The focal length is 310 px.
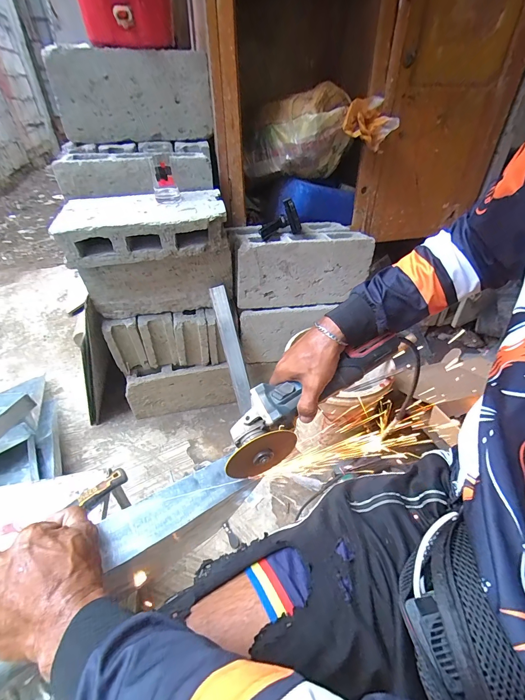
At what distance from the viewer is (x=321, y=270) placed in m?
0.920

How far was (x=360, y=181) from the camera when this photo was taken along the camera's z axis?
1014 mm

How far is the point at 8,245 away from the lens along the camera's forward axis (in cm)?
216.5

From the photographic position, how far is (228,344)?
3.126 ft

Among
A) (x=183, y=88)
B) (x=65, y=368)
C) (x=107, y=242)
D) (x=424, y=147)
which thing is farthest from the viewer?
(x=65, y=368)

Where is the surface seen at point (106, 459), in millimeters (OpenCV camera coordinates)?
(-496, 347, 996)

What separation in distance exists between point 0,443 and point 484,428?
1.075 metres

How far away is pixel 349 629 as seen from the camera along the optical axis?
28.4 centimetres

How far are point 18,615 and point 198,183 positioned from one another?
36.13 inches

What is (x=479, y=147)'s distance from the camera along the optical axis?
1047 millimetres

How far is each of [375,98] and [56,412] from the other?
1.425 m

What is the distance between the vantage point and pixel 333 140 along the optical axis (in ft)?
3.058

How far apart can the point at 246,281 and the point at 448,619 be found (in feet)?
2.587

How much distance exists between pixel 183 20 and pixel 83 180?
97.4 centimetres

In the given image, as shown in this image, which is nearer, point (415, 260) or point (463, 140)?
point (415, 260)

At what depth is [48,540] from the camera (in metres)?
0.280

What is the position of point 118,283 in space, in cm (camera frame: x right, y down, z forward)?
(-39.5, -18.3, 85.9)

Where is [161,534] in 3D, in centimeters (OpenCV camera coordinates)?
(-11.5, 21.0, 35.6)

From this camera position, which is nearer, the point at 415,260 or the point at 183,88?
the point at 415,260

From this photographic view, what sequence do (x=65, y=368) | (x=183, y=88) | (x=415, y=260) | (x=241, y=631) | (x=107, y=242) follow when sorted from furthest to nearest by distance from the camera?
1. (x=65, y=368)
2. (x=183, y=88)
3. (x=107, y=242)
4. (x=415, y=260)
5. (x=241, y=631)

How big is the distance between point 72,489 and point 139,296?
1.667ft

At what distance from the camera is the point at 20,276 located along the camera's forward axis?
6.192 ft

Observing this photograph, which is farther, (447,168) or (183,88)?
(447,168)
